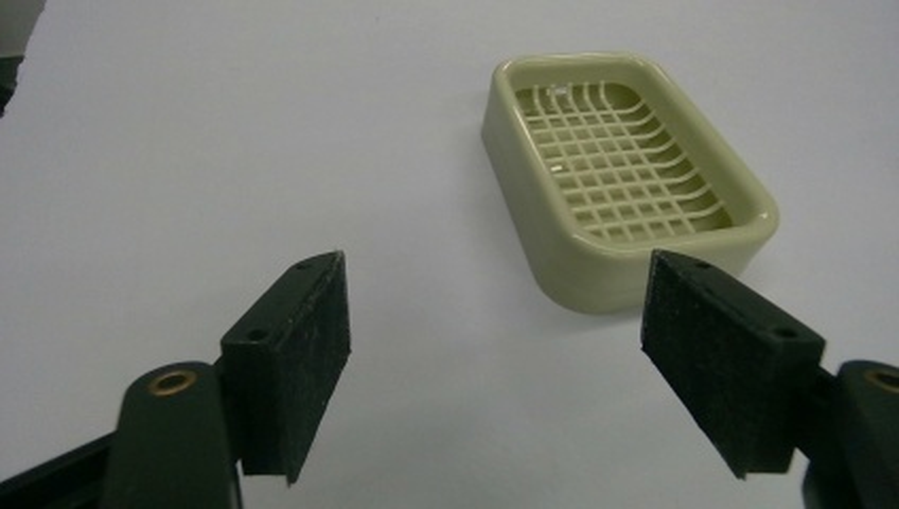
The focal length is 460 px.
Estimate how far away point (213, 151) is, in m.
0.213
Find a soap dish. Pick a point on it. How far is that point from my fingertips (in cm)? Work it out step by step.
Where the fingertips would meet: pixel (488, 285), depth ≈ 11.4 cm
Soap dish: pixel (628, 183), depth ≈ 18.9 cm
Forward = object depth - fingertip depth = 18.9 - 11.4 = 7.5 cm
Right of the fingertips ≈ 6.4 cm
Down from the fingertips ≈ -3.7 cm
Total distance = √(forward² + right² + down²) = √(7.5² + 6.4² + (-3.7)²) = 10.5 cm
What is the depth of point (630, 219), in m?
0.179
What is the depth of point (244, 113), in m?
0.231
